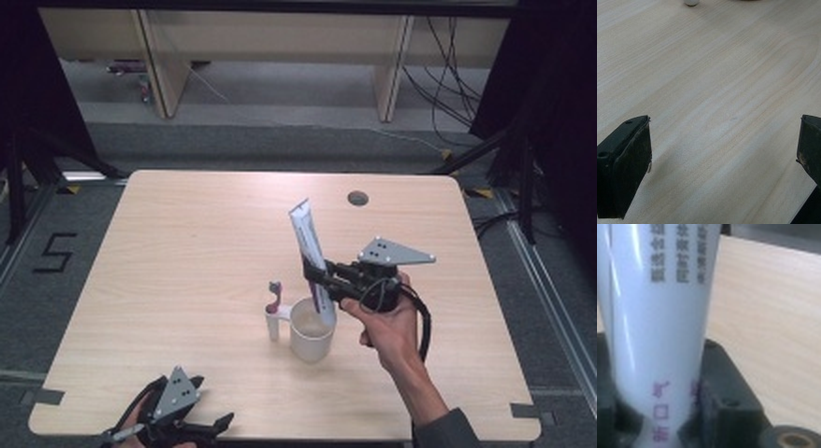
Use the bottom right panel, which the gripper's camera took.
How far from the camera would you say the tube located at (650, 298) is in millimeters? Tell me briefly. The camera is 80 mm from the tube located at (650, 298).
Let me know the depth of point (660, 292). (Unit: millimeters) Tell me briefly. Maybe 80 mm.
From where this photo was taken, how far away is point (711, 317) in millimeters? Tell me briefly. That's 464 mm.
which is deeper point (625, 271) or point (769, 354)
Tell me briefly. Farther: point (769, 354)
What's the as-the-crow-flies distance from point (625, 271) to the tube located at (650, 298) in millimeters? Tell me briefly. It comes to 7 mm.
